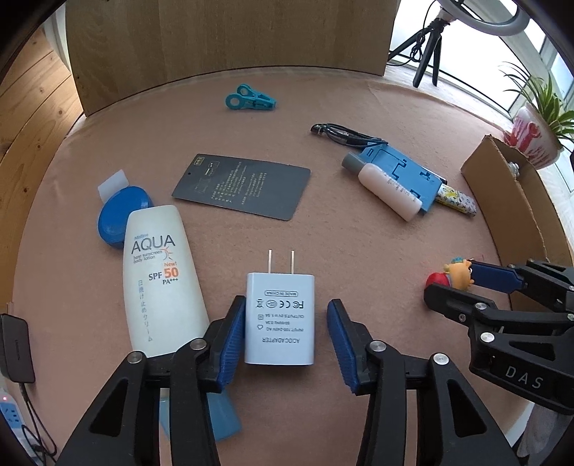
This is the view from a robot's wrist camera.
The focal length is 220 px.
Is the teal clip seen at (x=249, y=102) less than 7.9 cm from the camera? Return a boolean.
False
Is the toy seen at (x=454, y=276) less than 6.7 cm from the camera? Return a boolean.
False
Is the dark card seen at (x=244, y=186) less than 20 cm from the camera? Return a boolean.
True
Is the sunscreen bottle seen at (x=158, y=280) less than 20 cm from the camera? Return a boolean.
True
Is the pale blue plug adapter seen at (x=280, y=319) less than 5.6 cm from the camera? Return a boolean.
False
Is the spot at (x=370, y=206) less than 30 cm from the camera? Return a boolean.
True
